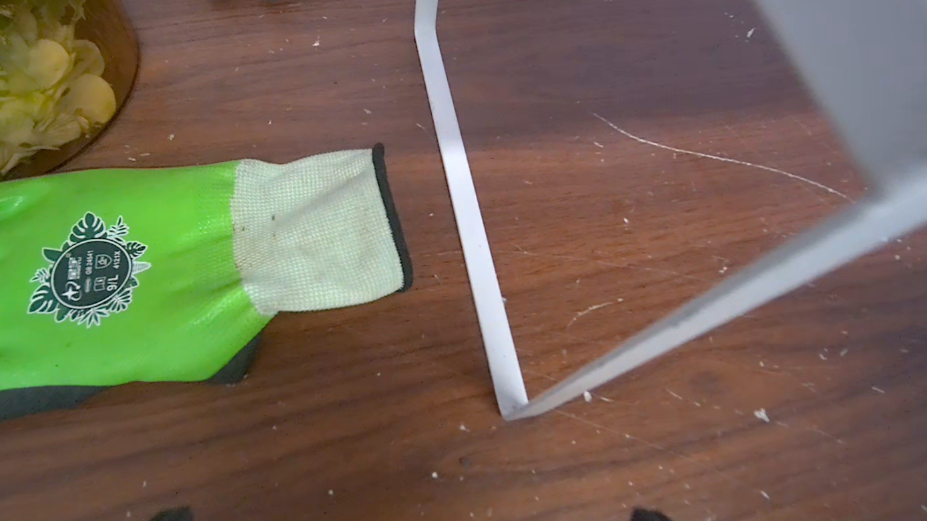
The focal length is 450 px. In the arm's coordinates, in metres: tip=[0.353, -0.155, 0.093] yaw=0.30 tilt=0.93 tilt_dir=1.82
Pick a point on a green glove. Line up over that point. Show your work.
Green glove: at (37, 283)
Where the gripper would land: (384, 509)
Error right in the image ≈ -0.136 m
Error up in the image ≈ 0.072 m
Image right, in the arm's axes = (cos(yaw), sin(yaw)) = (cos(0.30), sin(0.30)) = (0.955, 0.296)
Image up, in the arm's axes = (-sin(yaw), cos(yaw)) = (-0.296, 0.955)
Move = error right × image right + error up × image up = -0.136 × (0.955, 0.296) + 0.072 × (-0.296, 0.955) = (-0.151, 0.029) m
Goal = tip + move = (0.353, -0.155) + (-0.151, 0.029) = (0.202, -0.126) m
Length of the move = √((-0.151)² + 0.029²) = 0.154 m
Already lined up (within 0.02 m)? 0.154 ≥ 0.02, so no
